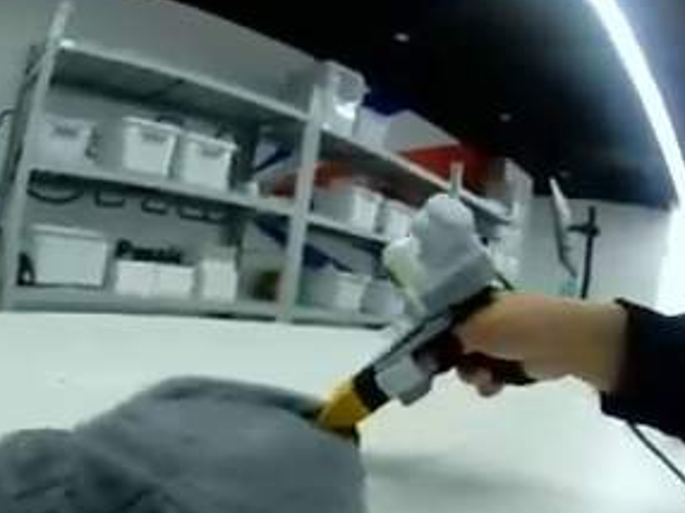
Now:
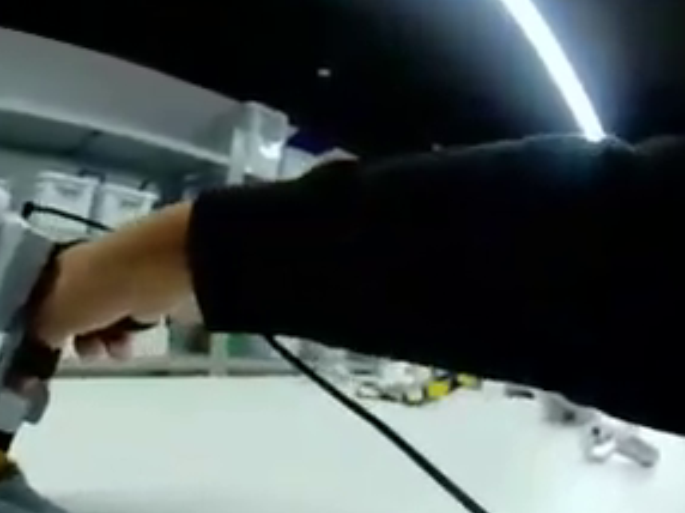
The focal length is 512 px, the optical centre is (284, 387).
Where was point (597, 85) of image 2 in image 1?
[669, 84]
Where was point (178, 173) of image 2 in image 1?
[254, 124]
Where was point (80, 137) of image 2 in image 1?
[163, 85]
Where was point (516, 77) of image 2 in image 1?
[590, 63]
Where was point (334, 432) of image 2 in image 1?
hidden
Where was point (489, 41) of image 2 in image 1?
[567, 27]
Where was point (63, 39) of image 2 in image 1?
out of view
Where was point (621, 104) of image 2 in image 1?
out of view
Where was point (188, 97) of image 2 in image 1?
[267, 52]
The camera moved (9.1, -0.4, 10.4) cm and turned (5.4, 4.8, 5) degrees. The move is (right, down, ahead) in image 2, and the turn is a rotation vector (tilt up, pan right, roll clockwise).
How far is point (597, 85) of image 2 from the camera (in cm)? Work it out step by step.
Same point in image 1: (669, 84)
Lens distortion: too large to triangulate
Depth ~ 258.9 cm
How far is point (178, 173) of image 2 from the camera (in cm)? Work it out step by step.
Same point in image 1: (254, 124)
Lens distortion: too large to triangulate
Depth ~ 288.8 cm
